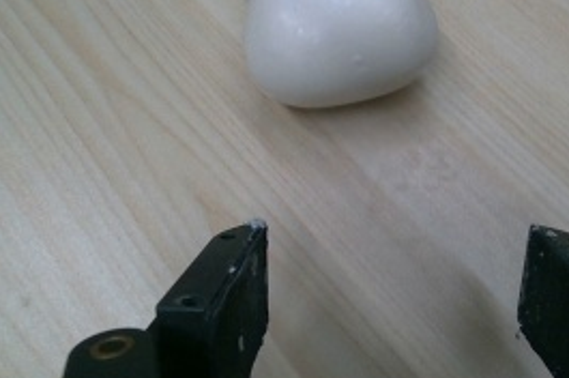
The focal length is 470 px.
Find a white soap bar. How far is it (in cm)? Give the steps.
Position in the image: (342, 28)
Edges: (245, 35), (436, 35)
Apparent span = 436 - 245 = 191 px
Physical span ≈ 5.0 cm
Distance = focal length * physical span / apparent span = 470 * 5.0 / 191 = 12.3 cm
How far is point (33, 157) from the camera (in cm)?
13.4
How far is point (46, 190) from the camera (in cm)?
13.2
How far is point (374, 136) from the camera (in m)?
0.136
